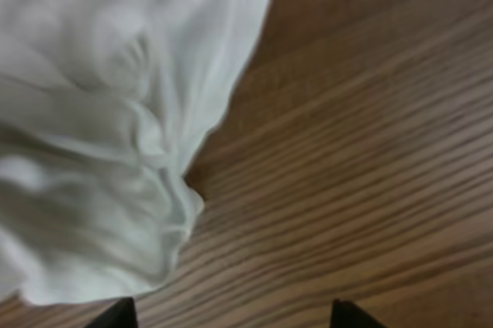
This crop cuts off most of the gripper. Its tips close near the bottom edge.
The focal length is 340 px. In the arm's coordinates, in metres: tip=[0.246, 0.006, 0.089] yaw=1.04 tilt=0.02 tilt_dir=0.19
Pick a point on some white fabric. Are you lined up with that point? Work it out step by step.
White fabric: at (70, 90)
Where the gripper would land: (240, 173)
Error right in the image ≈ -0.085 m
Error up in the image ≈ 0.044 m
Image right, in the arm's axes = (cos(yaw), sin(yaw)) = (cos(1.04), sin(1.04)) = (0.506, 0.862)
Image up, in the arm's axes = (-sin(yaw), cos(yaw)) = (-0.862, 0.506)
Move = error right · image right + error up · image up = -0.085 · (0.506, 0.862) + 0.044 · (-0.862, 0.506) = (-0.081, -0.051) m
Goal = tip + move = (0.246, 0.006) + (-0.081, -0.051) = (0.165, -0.045) m
Distance to move = √((-0.081)² + (-0.051)²) = 0.096 m
Lined up (within 0.02 m)? 0.096 ≥ 0.02, so no
